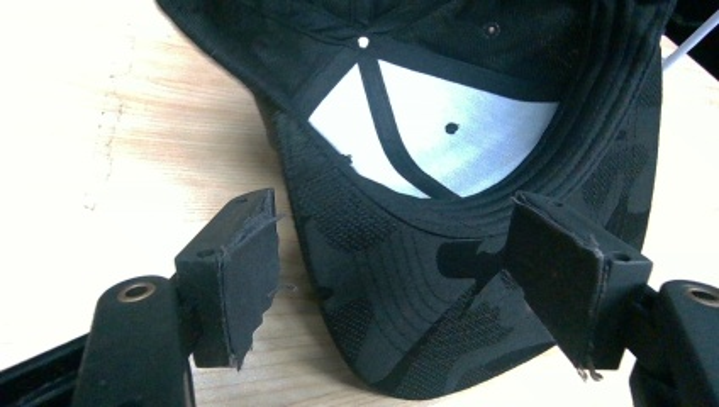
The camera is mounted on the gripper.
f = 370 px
depth reading for the brim at (407, 312) (metres): 0.128
depth reading for the point at (73, 360) (metres): 0.061
depth reading for the point at (146, 133) (metres): 0.192
depth reading for the point at (53, 241) (metres): 0.148
